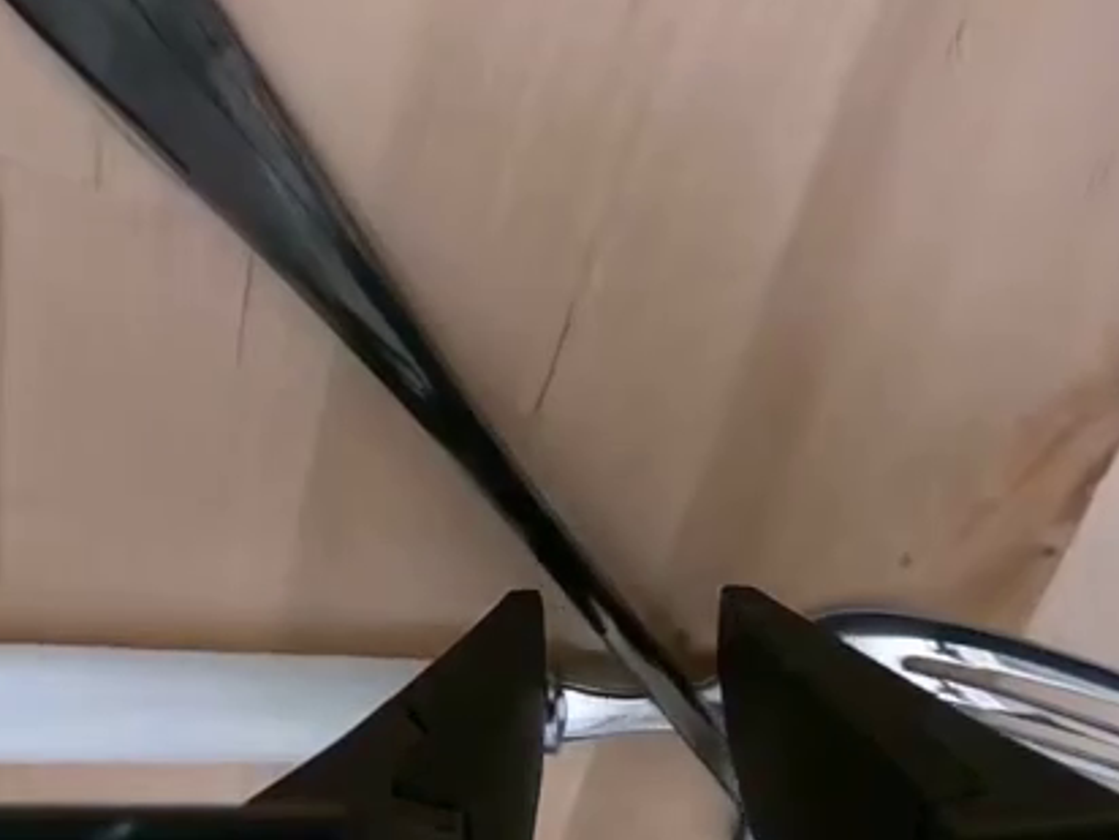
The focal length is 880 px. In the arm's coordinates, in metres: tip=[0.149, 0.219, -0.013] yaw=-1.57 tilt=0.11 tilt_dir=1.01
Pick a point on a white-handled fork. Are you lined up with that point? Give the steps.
White-handled fork: pixel (161, 702)
Spot straight below the gripper: (643, 617)
Gap right in the picture ~ -0.060 m
Gap up in the picture ~ -0.011 m
Picture right, in the arm's axes = (cos(yaw), sin(yaw)) = (cos(-1.57), sin(-1.57)) = (0.001, -1.000)
Picture up, in the arm's axes = (-sin(yaw), cos(yaw)) = (1.000, 0.001)
Move = gap right * picture right + gap up * picture up = -0.060 * (0.001, -1.000) + (-0.011) * (1.000, 0.001) = (-0.011, 0.060) m
Goal = tip + move = (0.149, 0.219) + (-0.011, 0.060) = (0.138, 0.279) m
Distance to move = sqrt((-0.011)**2 + 0.060**2) = 0.061 m
Lined up (within 0.02 m)? 0.061 >= 0.02, so no
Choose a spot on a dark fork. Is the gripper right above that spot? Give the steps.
Dark fork: pixel (297, 221)
Spot straight below the gripper: (643, 617)
Gap right in the picture ~ -0.037 m
Gap up in the picture ~ 0.048 m
Picture right, in the arm's axes = (cos(yaw), sin(yaw)) = (cos(-1.57), sin(-1.57)) = (0.001, -1.000)
Picture up, in the arm's axes = (-sin(yaw), cos(yaw)) = (1.000, 0.001)
Move = gap right * picture right + gap up * picture up = -0.037 * (0.001, -1.000) + 0.048 * (1.000, 0.001) = (0.048, 0.037) m
Goal = tip + move = (0.149, 0.219) + (0.048, 0.037) = (0.197, 0.256) m
Distance to move = sqrt(0.048**2 + 0.037**2) = 0.061 m
Lined up (within 0.02 m)? 0.061 >= 0.02, so no
